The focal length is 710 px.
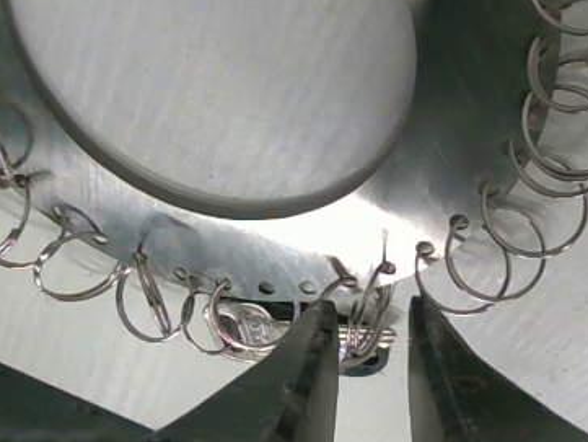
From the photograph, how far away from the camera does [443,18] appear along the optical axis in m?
0.130

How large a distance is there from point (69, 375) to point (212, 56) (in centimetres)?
14.0

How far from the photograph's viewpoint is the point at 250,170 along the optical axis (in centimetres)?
16.9

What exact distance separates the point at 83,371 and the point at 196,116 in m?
0.118

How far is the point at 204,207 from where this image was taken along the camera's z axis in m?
0.179

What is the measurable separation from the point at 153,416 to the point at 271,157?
0.126 metres

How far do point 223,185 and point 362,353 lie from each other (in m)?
0.061

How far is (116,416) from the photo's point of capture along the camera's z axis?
256mm

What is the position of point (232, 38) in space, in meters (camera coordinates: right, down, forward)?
(-0.012, -0.038, 0.148)

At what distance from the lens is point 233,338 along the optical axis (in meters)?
0.202

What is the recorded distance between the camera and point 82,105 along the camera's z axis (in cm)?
17.0

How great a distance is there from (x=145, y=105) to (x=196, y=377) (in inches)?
3.91

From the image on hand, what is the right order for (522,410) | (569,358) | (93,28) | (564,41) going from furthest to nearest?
(569,358)
(93,28)
(564,41)
(522,410)

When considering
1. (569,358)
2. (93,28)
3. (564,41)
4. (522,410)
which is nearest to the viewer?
(522,410)

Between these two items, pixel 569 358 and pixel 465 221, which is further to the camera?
pixel 569 358

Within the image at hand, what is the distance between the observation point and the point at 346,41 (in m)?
0.141

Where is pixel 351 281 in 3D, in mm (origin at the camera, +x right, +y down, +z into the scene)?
(15, 15, 178)

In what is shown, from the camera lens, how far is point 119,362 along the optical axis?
0.764 ft

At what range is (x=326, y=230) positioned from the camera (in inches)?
6.69

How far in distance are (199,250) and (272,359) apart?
0.270 ft

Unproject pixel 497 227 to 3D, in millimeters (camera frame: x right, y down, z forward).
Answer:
(48, 2, 160)

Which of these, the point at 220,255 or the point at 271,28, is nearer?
the point at 271,28
